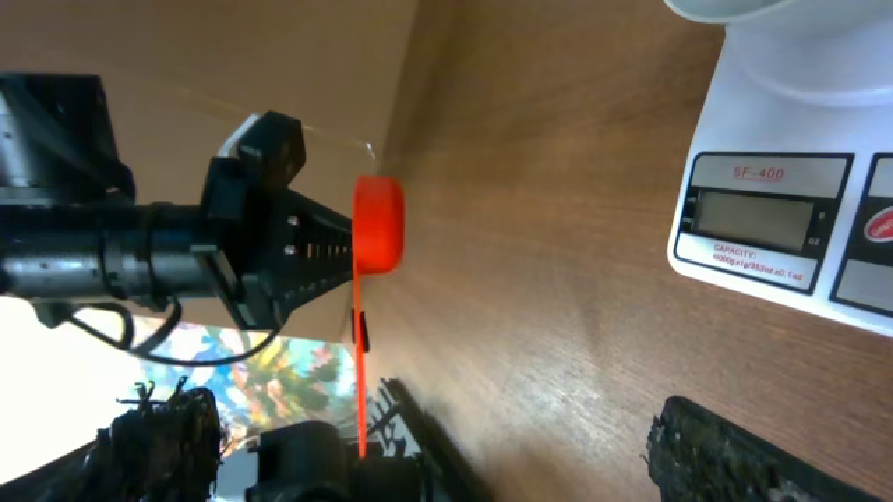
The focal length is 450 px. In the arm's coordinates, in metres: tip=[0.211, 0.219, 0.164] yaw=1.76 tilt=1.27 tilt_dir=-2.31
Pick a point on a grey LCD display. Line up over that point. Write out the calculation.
Grey LCD display: pixel (761, 221)
Spot straight below the gripper: (866, 441)
Error right in the picture: about 0.000 m
Error up in the picture: about 0.089 m
Picture right, in the arm's axes = (cos(yaw), sin(yaw)) = (cos(1.76), sin(1.76)) = (-0.188, 0.982)
Picture up, in the arm's axes = (-sin(yaw), cos(yaw)) = (-0.982, -0.188)
Move = error right * picture right + error up * picture up = 0.000 * (-0.188, 0.982) + 0.089 * (-0.982, -0.188) = (-0.087, -0.017) m
Goal = tip + move = (0.211, 0.219) + (-0.087, -0.017) = (0.124, 0.202) m
Distance to move = sqrt((-0.087)^2 + (-0.017)^2) = 0.089 m
Lined up before moving (within 0.02 m)? 0.089 >= 0.02, so no
